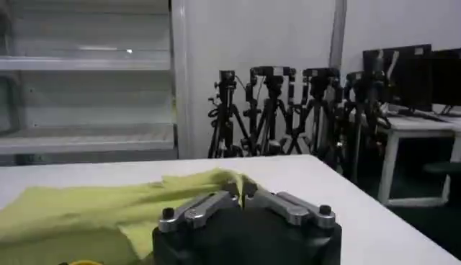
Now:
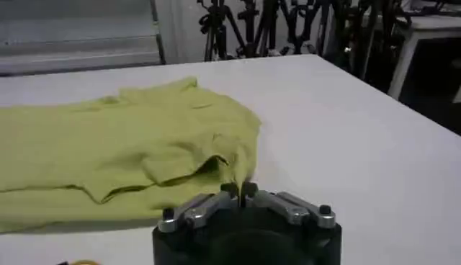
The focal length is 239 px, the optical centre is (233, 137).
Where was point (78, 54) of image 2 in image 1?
[99, 138]
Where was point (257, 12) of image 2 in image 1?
[259, 111]
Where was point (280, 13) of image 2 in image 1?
[279, 112]
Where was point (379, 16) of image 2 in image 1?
[363, 115]
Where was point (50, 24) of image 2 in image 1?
[78, 110]
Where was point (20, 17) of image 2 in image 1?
[54, 105]
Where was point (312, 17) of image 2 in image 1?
[306, 115]
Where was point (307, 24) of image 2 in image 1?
[302, 119]
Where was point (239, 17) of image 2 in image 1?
[244, 114]
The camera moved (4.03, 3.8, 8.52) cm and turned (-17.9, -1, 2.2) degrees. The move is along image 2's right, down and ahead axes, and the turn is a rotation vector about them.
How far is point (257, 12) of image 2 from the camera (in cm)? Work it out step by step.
In image 1: (259, 111)
Lens distortion: small
Without the rotation = (259, 111) rotated by (17.9, 1, -2.2) degrees = (263, 29)
Shift in y = 29 − 12 = 17 px
Pixels from centre = 29 − 137 = -108 px
Depth = (focal length × move down − pixels from centre × move ahead) ÷ shift = (239 × 3.8 − (-108) × 8.52) ÷ 17 = (908.2 − (-920.16)) ÷ 17 = 1828.36 ÷ 17 = 107.6 cm
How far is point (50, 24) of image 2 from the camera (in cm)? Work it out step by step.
In image 1: (78, 110)
Lens distortion: small
Without the rotation = (78, 110) rotated by (17.9, 1, -2.2) degrees = (69, 36)
Shift in x = 69 − 50 = 19 px
Pixels from centre = 69 − 233 = -164 px
Depth = (focal length × move right − pixels from centre × move ahead) ÷ shift = (239 × 4.03 − (-164) × 8.52) ÷ 19 = (963.17 − (-1397.28)) ÷ 19 = 2360.45 ÷ 19 = 124.2 cm
